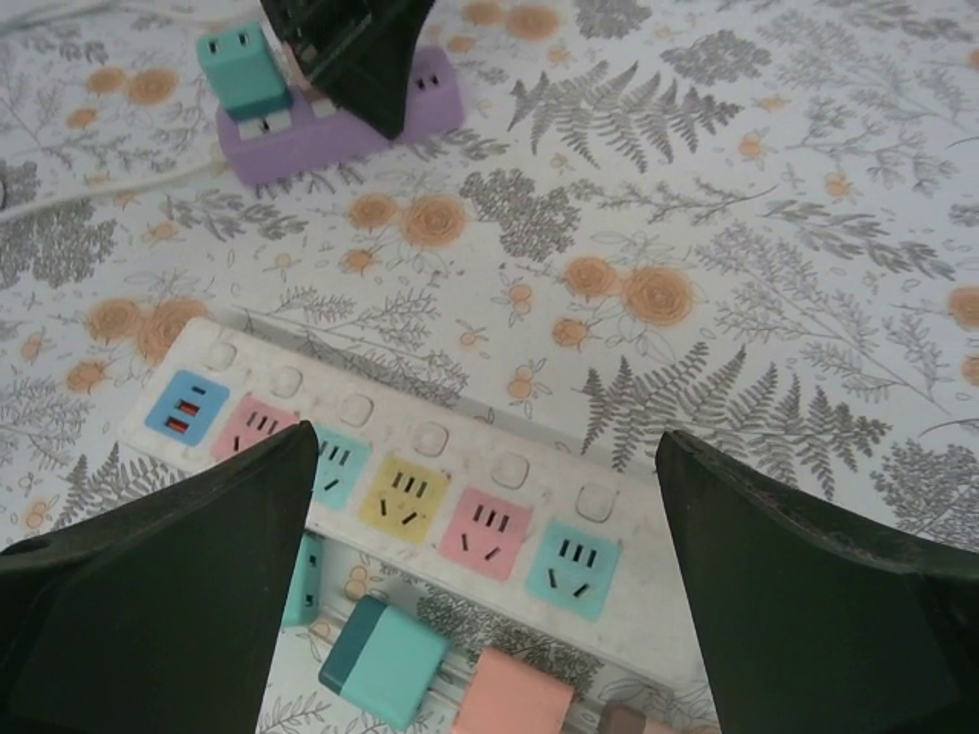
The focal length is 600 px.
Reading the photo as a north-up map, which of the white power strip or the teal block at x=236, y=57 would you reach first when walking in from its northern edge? the teal block
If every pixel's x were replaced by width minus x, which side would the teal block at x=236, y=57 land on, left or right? right
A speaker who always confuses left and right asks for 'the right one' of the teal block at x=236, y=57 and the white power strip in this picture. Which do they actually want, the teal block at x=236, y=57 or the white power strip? the teal block
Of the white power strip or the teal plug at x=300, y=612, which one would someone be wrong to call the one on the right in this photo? the teal plug
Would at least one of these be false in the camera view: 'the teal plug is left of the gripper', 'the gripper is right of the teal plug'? no
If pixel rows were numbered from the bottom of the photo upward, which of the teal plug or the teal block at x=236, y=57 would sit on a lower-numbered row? the teal plug
